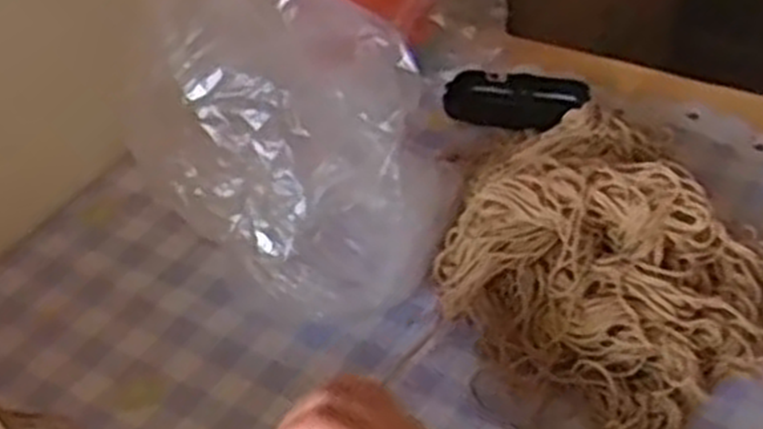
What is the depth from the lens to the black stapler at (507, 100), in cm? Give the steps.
Edge pixels: (444, 91), (589, 100)
Actual size across the line of sight ≈ 11.6 cm
Size in pixels = √((589 − 444)² + (100 − 91)²) = 145 px
Focal length ≈ 980 px
Depth = focal length × actual size ÷ size in pixels = 980 × 11.6 ÷ 145 = 78.4 cm
